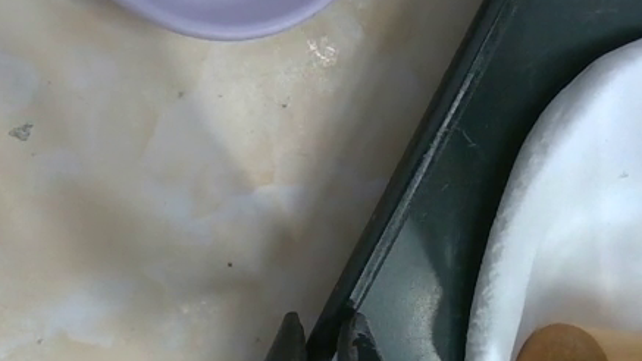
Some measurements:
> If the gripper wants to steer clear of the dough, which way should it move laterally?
left
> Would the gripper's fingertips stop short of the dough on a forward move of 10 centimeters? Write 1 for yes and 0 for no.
0
